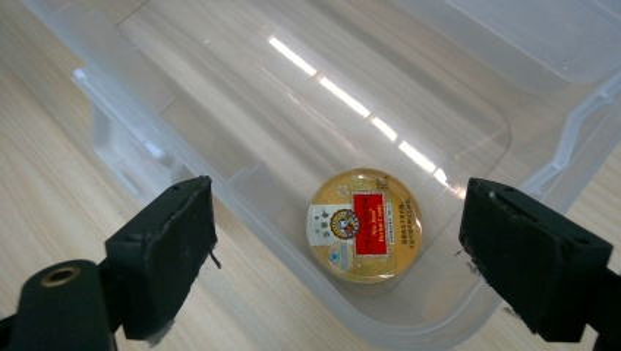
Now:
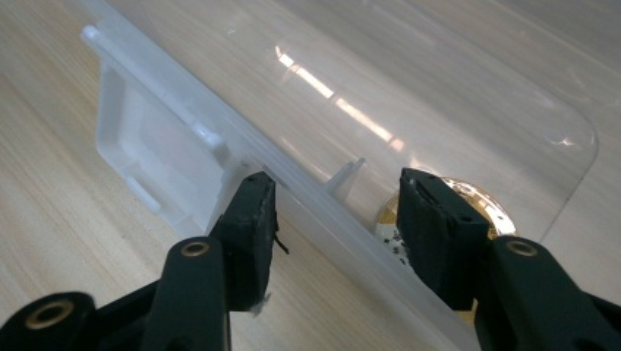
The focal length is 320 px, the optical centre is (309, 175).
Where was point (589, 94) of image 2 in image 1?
[513, 94]
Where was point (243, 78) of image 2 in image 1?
[217, 82]
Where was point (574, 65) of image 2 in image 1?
[504, 68]
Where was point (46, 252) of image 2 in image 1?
[62, 224]
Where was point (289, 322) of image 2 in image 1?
[246, 279]
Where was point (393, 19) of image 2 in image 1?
[347, 27]
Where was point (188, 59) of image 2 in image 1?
[171, 65]
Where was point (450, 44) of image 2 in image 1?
[396, 49]
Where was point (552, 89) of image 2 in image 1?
[481, 90]
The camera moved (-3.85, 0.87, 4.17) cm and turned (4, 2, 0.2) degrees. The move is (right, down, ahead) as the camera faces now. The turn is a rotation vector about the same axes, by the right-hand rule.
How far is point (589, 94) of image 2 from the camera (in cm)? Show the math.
Match in image 1: (513, 94)
Lens distortion: small
With the camera's turn undone = (513, 94) rotated by (-4, -2, -0.2) degrees = (495, 118)
Parallax in x = 495 - 589 = -94 px
Pixels from centre = 495 - 309 = 186 px
Depth = (focal length * move right - pixels from centre * move ahead) / parallax = (320 * (-3.85) - 186 * 4.17) / (-94) = (-1232 - 775.62) / (-94) = -2007.62 / (-94) = 21.4 cm
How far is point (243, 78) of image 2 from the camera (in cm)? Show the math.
Match in image 1: (217, 82)
Lens distortion: small
With the camera's turn undone = (217, 82) rotated by (-4, -2, -0.2) degrees = (206, 105)
Parallax in x = 206 - 243 = -37 px
Pixels from centre = 206 - 309 = -103 px
Depth = (focal length * move right - pixels from centre * move ahead) / parallax = (320 * (-3.85) - (-103) * 4.17) / (-37) = (-1232 - (-429.51)) / (-37) = -802.49 / (-37) = 21.7 cm
